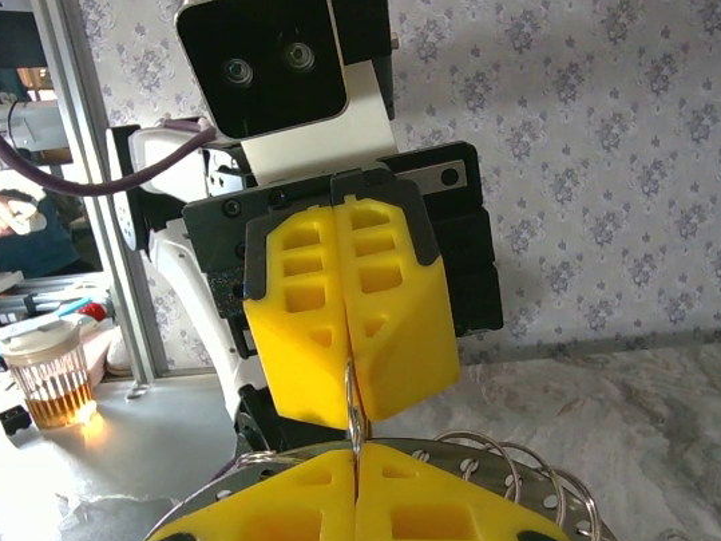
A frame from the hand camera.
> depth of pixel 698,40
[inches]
25.3 inches
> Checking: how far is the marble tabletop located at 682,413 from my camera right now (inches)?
22.8 inches
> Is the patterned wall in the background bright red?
No, it's pale with a floral pattern.
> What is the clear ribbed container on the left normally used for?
Holding drinks or other liquids
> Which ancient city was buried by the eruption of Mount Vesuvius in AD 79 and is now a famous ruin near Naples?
The city was Pompeii.
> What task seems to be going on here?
Two robot grippers with yellow fingers seem to be handling a thin metal wire or ring together.
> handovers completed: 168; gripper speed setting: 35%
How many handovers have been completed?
168 handovers
